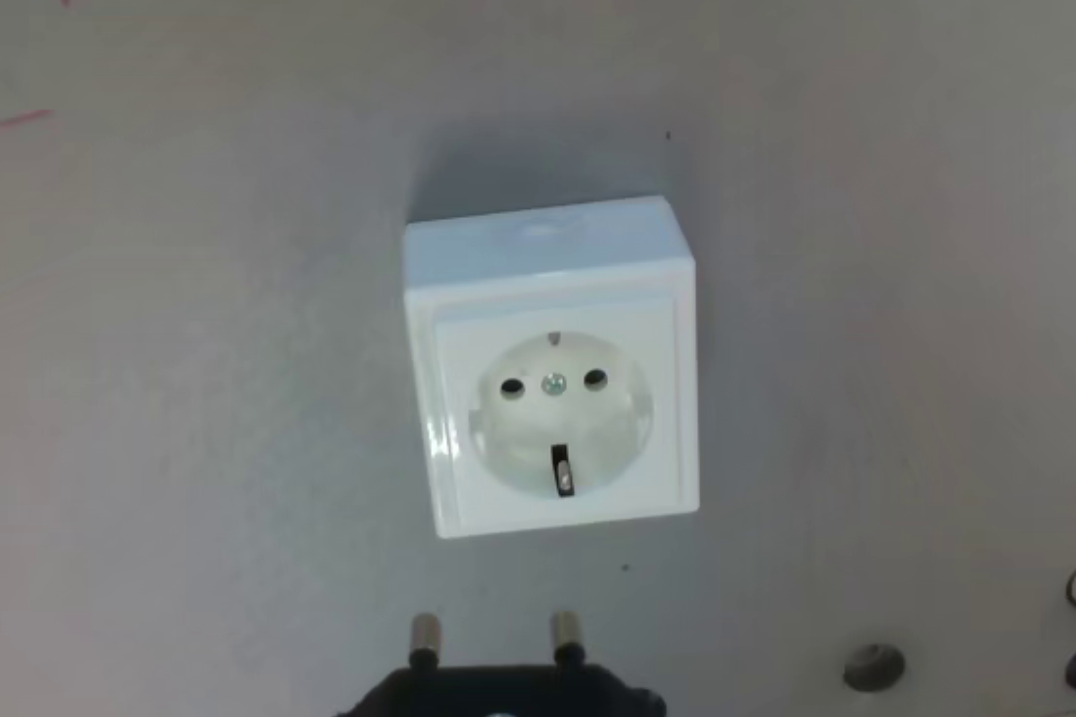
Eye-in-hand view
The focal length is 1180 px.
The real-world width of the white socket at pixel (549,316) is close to two inches.
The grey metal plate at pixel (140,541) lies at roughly thirteen inches from the camera.
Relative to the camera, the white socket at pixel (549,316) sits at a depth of ten inches.
